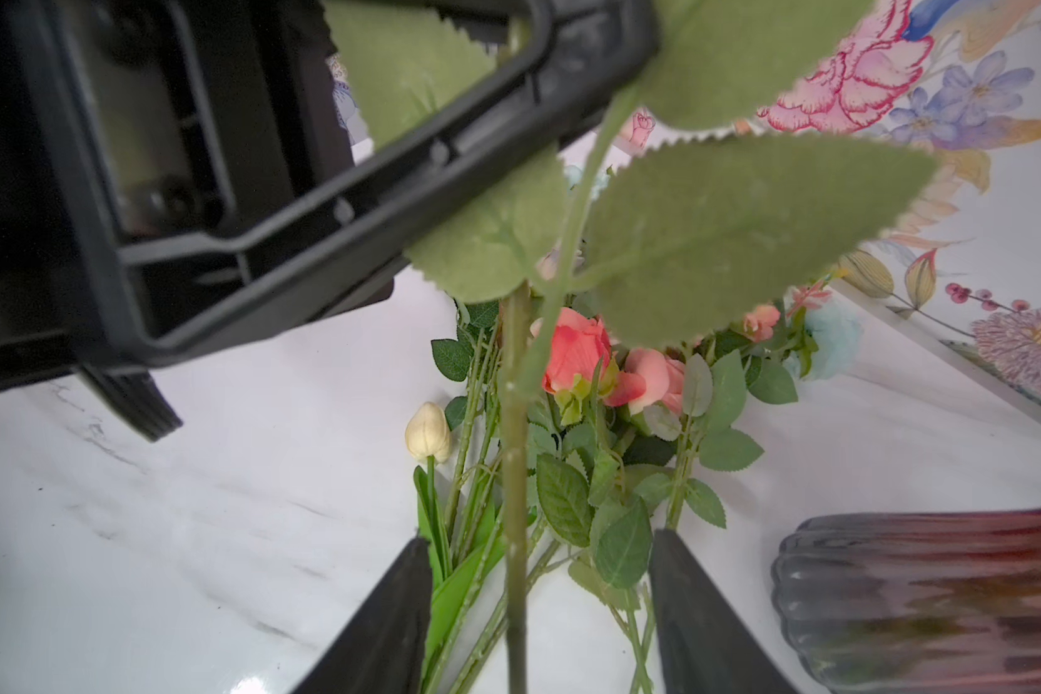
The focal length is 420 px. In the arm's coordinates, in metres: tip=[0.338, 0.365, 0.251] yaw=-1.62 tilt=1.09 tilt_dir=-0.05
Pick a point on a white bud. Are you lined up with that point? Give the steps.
White bud: pixel (428, 433)
Spot straight below the gripper: (536, 622)
Gap right in the image ~ -0.083 m
Gap up in the image ~ 0.109 m
Image right, in the arm's axes = (cos(yaw), sin(yaw)) = (cos(-1.62), sin(-1.62)) = (-0.049, -0.999)
Image up, in the arm's axes = (-sin(yaw), cos(yaw)) = (0.999, -0.049)
Move = gap right * image right + gap up * image up = -0.083 * (-0.049, -0.999) + 0.109 * (0.999, -0.049) = (0.113, 0.078) m
Goal = tip + move = (0.338, 0.365) + (0.113, 0.078) = (0.451, 0.443) m
Distance to move = sqrt(0.113**2 + 0.078**2) = 0.137 m
Lined up (within 0.02 m)? 0.137 >= 0.02, so no
